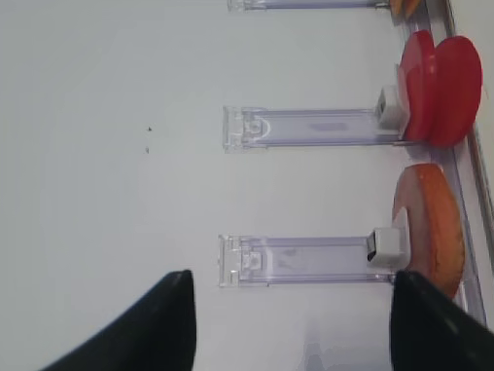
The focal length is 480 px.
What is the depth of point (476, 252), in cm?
35.4
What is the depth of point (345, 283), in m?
0.344
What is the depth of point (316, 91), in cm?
41.4
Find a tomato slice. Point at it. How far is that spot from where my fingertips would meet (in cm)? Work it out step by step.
Where the fingertips would meet: pixel (294, 288), depth: about 12.1 cm
Tomato slice: pixel (417, 68), depth: about 33.8 cm
Forward = object depth - fingertip depth = 33.8 - 12.1 = 21.7 cm
Right of the fingertips: about 8.9 cm
Down from the fingertips: about -10.6 cm
Distance = sqrt(forward^2 + right^2 + down^2) = sqrt(21.7^2 + 8.9^2 + (-10.6)^2) = 25.7 cm
